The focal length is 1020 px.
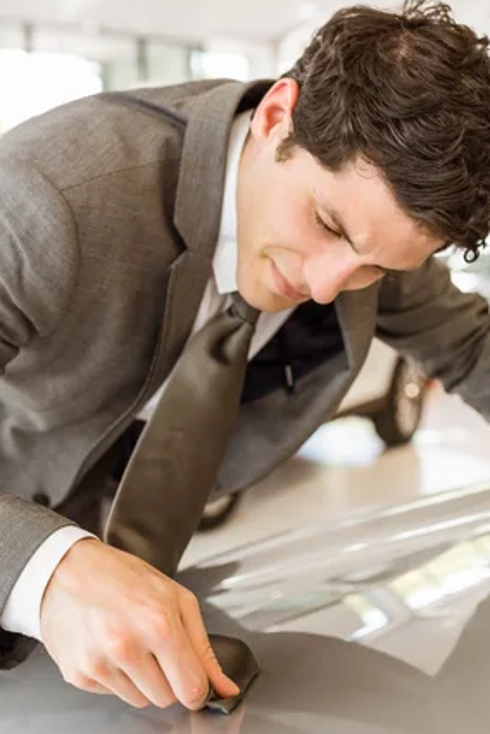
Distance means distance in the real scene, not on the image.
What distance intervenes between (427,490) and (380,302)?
7.80 feet

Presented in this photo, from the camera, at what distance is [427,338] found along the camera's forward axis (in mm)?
1433

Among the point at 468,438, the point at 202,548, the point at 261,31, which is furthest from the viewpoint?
the point at 261,31

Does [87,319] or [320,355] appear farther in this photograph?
[320,355]

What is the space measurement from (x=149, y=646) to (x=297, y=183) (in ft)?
1.60

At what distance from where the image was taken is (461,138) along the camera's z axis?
89cm

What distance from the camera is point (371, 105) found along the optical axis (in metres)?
0.89

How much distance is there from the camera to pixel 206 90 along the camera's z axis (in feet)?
3.91

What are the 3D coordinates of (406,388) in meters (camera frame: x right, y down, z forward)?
(0.67, 0.09, 4.23)

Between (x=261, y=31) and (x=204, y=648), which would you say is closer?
(x=204, y=648)

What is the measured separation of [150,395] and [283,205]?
0.30 m

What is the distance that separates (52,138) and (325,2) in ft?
29.7

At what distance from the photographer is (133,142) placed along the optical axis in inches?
40.8

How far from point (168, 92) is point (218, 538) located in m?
2.03

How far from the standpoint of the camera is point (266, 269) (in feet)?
3.36

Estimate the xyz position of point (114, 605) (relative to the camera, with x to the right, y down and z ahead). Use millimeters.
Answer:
(-84, 154, 651)

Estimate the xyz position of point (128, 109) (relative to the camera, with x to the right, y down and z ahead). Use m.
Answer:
(-0.12, -0.27, 1.07)

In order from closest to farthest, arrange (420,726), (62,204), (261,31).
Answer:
1. (420,726)
2. (62,204)
3. (261,31)

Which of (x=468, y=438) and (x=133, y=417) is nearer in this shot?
(x=133, y=417)

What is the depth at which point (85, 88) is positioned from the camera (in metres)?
11.0

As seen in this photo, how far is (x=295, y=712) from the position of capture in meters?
0.64

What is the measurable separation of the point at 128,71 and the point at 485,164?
10693 mm

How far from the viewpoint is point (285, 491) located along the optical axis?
142 inches
